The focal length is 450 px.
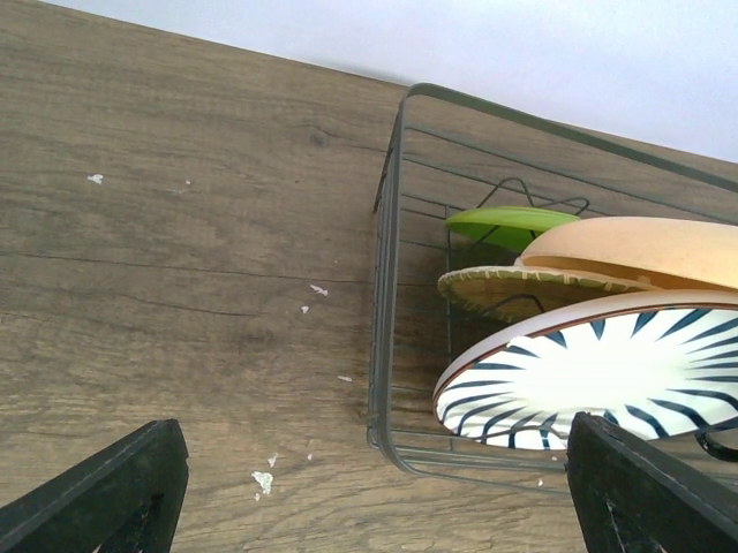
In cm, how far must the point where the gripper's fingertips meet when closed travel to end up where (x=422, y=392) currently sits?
26.0

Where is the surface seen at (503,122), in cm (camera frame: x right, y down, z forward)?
(14.2, -17.3, 49.4)

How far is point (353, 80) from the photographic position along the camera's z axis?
44.9 cm

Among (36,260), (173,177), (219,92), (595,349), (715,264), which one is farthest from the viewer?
(219,92)

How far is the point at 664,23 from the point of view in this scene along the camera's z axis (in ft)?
1.328

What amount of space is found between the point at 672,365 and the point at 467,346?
15.1cm

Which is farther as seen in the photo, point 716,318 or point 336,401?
point 336,401

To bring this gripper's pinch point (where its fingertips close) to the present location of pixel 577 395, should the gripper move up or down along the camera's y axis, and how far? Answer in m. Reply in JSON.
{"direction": "down", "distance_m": 0.040}

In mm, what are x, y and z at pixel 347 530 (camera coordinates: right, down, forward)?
(-17, 164, 295)

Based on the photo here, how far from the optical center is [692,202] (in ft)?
1.792

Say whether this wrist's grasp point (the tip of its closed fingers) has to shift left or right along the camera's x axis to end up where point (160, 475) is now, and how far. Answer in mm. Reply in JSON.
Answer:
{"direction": "left", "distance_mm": 40}

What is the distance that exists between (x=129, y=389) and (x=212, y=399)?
51 mm

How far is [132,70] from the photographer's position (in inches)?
14.78

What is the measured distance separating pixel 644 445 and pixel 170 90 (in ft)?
1.376

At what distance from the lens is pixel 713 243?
0.572 feet

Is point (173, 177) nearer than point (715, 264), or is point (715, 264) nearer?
point (715, 264)

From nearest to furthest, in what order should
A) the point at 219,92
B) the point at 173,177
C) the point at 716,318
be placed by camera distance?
1. the point at 716,318
2. the point at 173,177
3. the point at 219,92

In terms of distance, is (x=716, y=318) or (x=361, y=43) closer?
(x=716, y=318)

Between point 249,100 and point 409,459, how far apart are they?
0.328 metres

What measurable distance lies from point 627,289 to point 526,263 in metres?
0.051

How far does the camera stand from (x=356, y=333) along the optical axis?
0.348m

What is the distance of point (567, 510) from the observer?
347 millimetres

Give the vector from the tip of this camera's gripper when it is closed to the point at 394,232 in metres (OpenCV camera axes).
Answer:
(0.011, -0.062, 0.162)

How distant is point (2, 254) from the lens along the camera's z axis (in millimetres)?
293

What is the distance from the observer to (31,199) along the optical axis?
312mm

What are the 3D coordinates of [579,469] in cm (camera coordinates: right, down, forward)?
(4.1, 3.8, 9.0)

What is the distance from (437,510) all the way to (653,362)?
0.175 m
